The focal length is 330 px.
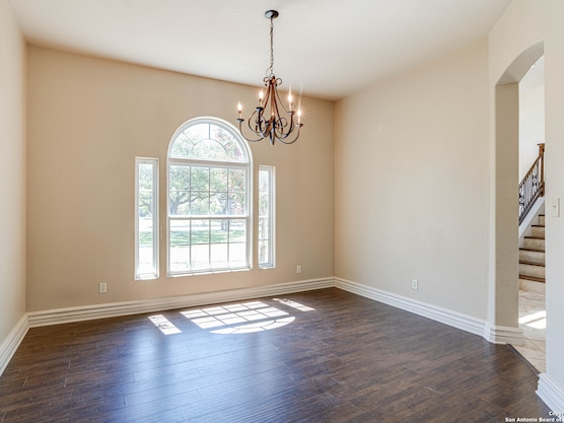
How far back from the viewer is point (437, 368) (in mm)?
2767

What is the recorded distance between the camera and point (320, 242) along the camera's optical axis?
18.0 feet

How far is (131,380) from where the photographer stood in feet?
8.00

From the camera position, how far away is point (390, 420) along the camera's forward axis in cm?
207

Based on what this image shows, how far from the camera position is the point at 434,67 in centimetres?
402

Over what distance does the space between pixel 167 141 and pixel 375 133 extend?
2863 mm

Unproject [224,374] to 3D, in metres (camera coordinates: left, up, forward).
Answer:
(0.45, -1.26, 2.56)

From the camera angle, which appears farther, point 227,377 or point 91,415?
point 227,377

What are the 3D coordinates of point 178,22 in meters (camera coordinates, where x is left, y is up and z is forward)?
(0.98, 1.77, 3.09)

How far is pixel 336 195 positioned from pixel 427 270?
6.45ft

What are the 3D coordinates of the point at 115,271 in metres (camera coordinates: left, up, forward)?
(2.00, -0.72, 3.91)

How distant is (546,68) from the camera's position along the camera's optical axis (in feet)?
7.84

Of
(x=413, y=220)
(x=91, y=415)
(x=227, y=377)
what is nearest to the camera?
(x=91, y=415)

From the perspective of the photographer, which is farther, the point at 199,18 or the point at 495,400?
the point at 199,18

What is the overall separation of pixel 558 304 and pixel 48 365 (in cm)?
376

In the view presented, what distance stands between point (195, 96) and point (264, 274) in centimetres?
267

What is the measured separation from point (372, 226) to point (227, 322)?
2460 mm

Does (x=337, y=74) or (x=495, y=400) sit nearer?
(x=495, y=400)

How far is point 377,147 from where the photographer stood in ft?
15.7

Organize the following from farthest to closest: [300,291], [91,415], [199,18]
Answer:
1. [300,291]
2. [199,18]
3. [91,415]

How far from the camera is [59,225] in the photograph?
3.61m

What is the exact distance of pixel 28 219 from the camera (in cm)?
346

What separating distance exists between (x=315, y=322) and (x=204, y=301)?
1.55 m
